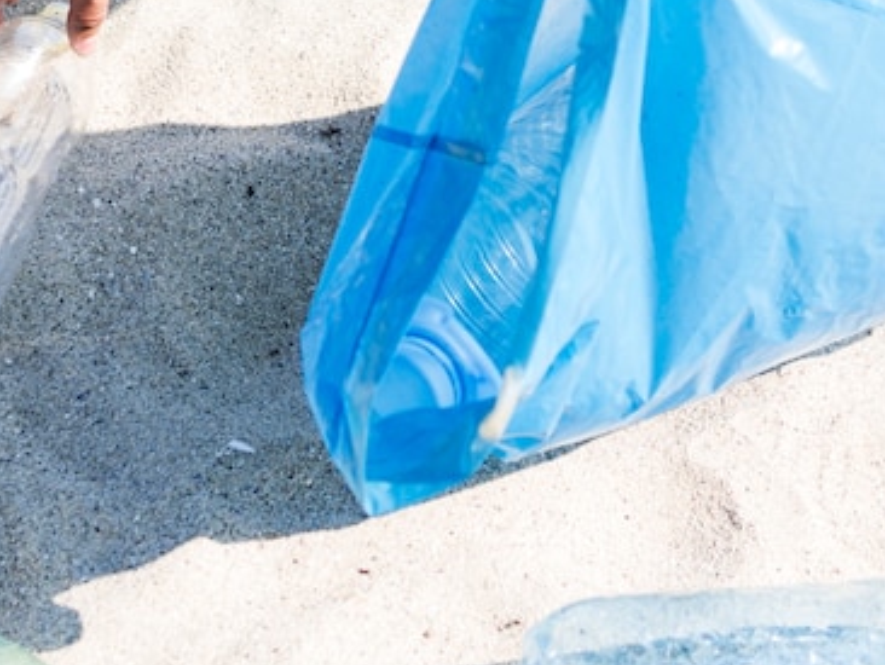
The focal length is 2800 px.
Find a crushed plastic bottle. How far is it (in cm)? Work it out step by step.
Pixel: (482, 279)
Edges: (419, 409), (564, 85)
Apparent size = sqrt((564 - 419)^2 + (409 - 85)^2) = 355 px
True size: about 17.9 cm
Distance from the camera = focal length * true size / apparent size = 2800 * 17.9 / 355 = 141.2 cm
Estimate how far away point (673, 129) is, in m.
1.396
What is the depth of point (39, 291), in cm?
159.5
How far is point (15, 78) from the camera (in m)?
1.724
